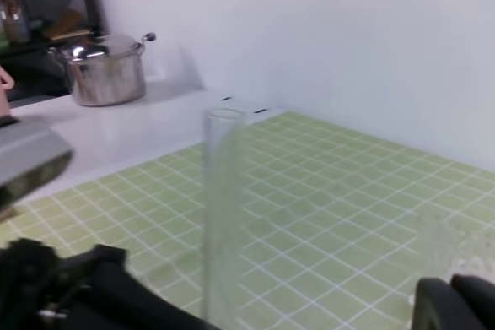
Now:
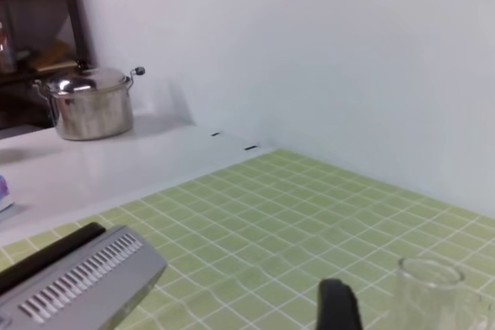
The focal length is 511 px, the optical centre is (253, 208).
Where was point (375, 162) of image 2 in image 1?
[381, 121]
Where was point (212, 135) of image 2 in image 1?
[222, 99]
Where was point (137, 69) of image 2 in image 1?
[148, 35]
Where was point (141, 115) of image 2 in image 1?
[153, 81]
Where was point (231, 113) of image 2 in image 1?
[241, 77]
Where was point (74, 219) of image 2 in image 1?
[93, 177]
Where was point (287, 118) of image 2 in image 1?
[296, 80]
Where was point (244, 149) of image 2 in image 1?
[254, 113]
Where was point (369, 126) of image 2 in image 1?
[375, 85]
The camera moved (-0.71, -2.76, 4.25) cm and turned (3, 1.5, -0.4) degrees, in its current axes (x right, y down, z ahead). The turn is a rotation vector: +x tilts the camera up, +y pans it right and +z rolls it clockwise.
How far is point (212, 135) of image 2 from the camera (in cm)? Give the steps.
In image 1: (222, 99)
Lens distortion: small
With the camera's turn undone = (222, 99) rotated by (-3, -1.5, 0.4) degrees = (210, 126)
Parallax in y = 126 - 135 = -9 px, too small to triangulate
Depth by eye ≈ 127.1 cm
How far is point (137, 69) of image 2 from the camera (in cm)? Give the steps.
In image 1: (148, 35)
Lens distortion: small
With the camera's turn undone = (148, 35) rotated by (-3, -1.5, 0.4) degrees = (137, 63)
Parallax in y = 63 - 69 = -6 px, too small to triangulate
Depth by eye ≈ 133.3 cm
